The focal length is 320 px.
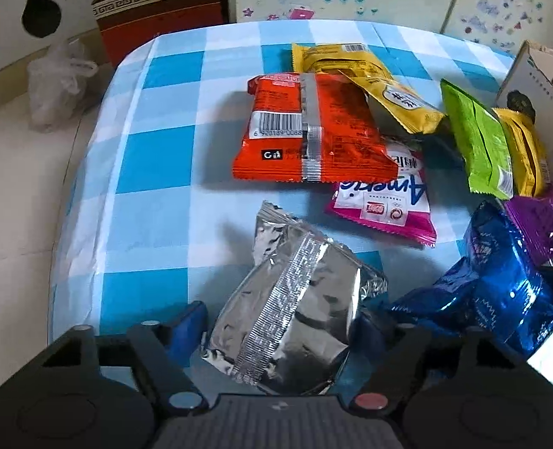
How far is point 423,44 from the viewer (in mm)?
298

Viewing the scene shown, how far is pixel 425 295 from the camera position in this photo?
12.8 centimetres

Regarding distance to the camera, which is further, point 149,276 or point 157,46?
point 157,46

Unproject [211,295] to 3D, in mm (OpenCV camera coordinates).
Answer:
(-36, 38, 166)

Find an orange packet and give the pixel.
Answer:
[315,131]

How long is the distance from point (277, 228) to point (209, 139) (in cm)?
10.4

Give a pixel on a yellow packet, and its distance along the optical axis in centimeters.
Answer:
(365, 81), 18.8 centimeters

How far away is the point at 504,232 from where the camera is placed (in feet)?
0.409

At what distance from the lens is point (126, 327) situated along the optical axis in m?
0.156

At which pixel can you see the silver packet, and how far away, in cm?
(293, 318), 12.5 cm

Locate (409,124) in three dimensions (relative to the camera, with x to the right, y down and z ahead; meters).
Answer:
(0.076, -0.058, 0.163)

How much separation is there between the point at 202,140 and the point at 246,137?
0.054 m

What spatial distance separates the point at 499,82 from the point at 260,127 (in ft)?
1.053

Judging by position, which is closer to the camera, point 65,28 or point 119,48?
point 119,48

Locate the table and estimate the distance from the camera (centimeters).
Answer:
[154,182], 20.0 centimeters

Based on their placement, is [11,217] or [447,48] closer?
[447,48]

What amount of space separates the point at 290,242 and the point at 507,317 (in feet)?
0.347

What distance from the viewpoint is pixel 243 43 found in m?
0.279

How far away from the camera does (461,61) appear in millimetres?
291

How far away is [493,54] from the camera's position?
1.058 feet

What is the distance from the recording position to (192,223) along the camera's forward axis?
0.186m
